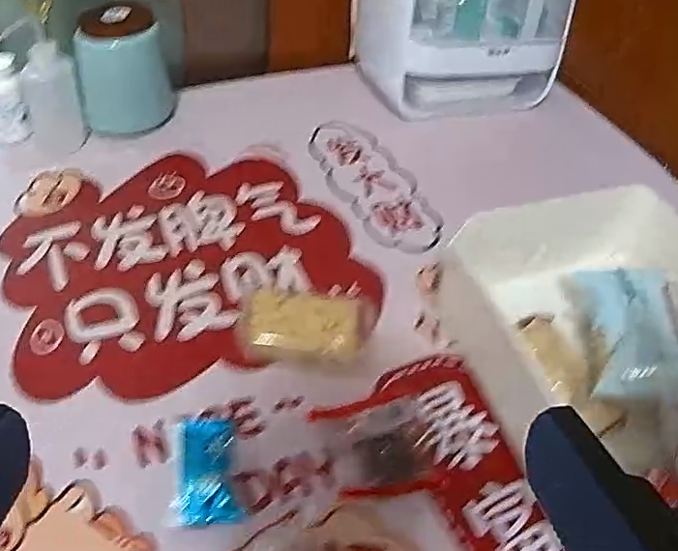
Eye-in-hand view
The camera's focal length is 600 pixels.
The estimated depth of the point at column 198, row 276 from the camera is 50.8 centimetres.
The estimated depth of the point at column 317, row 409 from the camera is 43.0 centimetres.
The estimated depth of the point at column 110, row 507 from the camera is 35.5 centimetres.
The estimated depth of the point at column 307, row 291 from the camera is 50.9 centimetres.
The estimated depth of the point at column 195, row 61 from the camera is 75.6 centimetres.
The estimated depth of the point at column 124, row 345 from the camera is 44.7 centimetres.
